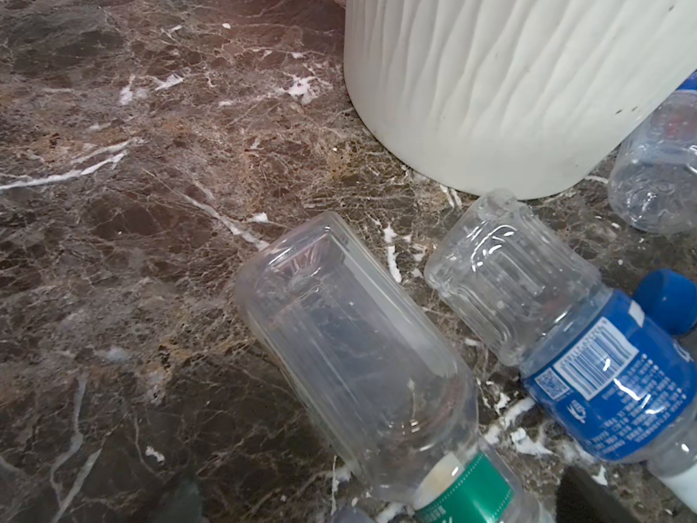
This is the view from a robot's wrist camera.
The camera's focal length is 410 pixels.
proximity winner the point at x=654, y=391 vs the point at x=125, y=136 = The point at x=654, y=391
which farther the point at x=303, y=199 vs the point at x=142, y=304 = The point at x=303, y=199
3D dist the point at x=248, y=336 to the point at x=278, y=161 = 11.3 cm
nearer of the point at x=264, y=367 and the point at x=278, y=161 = The point at x=264, y=367
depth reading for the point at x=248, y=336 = 21.8 cm
